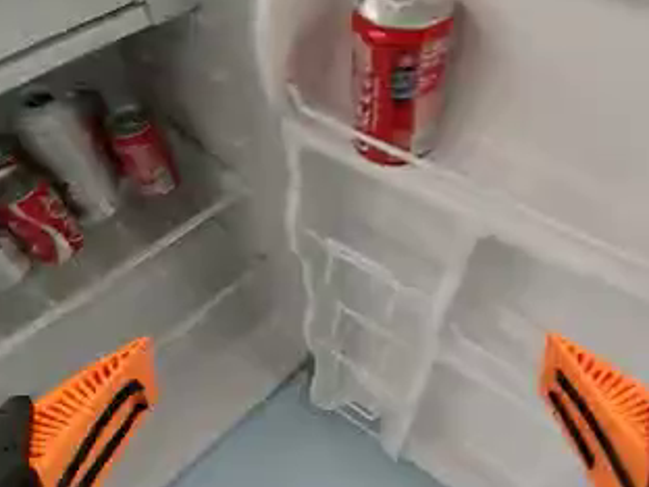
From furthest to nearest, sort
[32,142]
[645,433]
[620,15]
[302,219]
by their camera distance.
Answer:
[32,142], [302,219], [620,15], [645,433]

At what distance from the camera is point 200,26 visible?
471 millimetres

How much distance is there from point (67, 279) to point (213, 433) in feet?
1.261

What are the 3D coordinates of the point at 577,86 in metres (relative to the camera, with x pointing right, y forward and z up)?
(0.140, 0.267, 0.087)

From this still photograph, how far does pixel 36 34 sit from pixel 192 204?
277mm

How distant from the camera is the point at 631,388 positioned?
140mm

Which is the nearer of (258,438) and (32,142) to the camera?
(32,142)

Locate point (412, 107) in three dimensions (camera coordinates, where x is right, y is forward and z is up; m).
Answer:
(0.053, 0.294, 0.081)

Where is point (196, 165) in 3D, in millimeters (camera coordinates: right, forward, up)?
(-169, 666, 103)

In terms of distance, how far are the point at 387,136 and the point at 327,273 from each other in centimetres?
20.9

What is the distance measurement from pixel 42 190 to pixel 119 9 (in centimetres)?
20.9

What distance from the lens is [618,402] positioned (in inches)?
5.30

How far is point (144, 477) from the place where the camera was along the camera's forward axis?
2.552ft

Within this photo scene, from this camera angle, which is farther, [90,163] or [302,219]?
[90,163]

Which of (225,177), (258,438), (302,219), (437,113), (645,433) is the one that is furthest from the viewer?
(258,438)

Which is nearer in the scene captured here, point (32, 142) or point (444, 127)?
point (444, 127)

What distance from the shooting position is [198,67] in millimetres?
532

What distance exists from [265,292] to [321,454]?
277 millimetres

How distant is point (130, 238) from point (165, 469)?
40.6 centimetres

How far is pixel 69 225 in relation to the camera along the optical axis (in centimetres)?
56.4

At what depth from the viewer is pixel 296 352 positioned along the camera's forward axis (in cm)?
89.8

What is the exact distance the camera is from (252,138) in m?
0.540

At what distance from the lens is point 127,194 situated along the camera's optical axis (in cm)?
62.9
